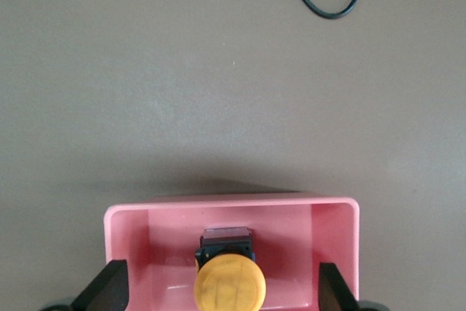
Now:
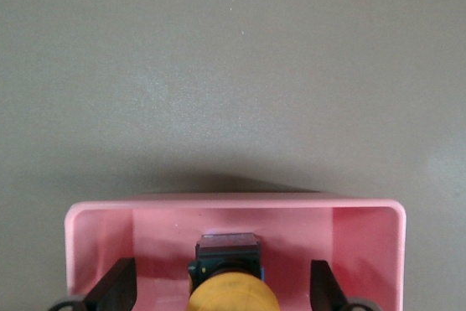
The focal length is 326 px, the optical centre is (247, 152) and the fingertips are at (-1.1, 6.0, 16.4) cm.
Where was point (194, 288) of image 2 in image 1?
[200, 267]
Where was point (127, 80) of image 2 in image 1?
[141, 104]
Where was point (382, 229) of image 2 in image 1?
[343, 220]
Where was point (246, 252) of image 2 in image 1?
[241, 241]
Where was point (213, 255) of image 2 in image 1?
[214, 244]
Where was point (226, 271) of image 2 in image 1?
[224, 253]
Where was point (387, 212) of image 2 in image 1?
[346, 207]
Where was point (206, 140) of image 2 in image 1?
[206, 151]
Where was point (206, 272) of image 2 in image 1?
[209, 256]
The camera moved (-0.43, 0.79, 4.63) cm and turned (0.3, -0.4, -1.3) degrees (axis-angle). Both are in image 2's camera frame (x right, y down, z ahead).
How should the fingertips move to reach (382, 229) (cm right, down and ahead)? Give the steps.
Match in image 1: (343, 220)
Lens distortion: small
Without the rotation = (343, 220) rotated by (-0.3, 0.4, 1.3) degrees = (344, 224)
Disparity in x = 344 − 382 = -38 px
Pixels from centre = 344 − 247 = 97 px
Depth = (focal length × move right − pixels from centre × move ahead) / disparity = (326 × (-0.43) − 97 × 4.63) / (-38) = (-140.18 − 449.11) / (-38) = -589.29 / (-38) = 15.5 cm
Right of the camera = (x − centre x) × depth / focal length = (382 − 247) × 15.5 / 326 = 6.4 cm
Down from the camera = (y − centre y) × depth / focal length = (229 − 152) × 15.5 / 326 = 3.7 cm
From the fingertips = (right, down, depth) − fingertips = (6.4, 3.7, 15.5) − (-1.1, 6.0, 16.4) = (7.5, -2.3, -0.9) cm
Is that point where the fingertips would close? no
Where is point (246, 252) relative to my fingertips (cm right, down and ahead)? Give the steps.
Match in image 1: (241, 241)
Lens distortion: small
Without the rotation = (241, 241) rotated by (-0.3, 0.4, 1.3) degrees = (241, 243)
Disparity in y = 243 − 252 = -9 px, too small to triangulate
Depth ≈ 17.1 cm
Right of the camera = (x − centre x) × depth / focal length = (246 − 247) × 17.1 / 326 = -0.1 cm
Down from the camera = (y − centre y) × depth / focal length = (252 − 152) × 17.1 / 326 = 5.2 cm
From the fingertips = (right, down, depth) − fingertips = (-0.1, 5.2, 17.1) − (-1.1, 6.0, 16.4) = (1.0, -0.8, 0.7) cm
Is that point where the fingertips would close? maybe
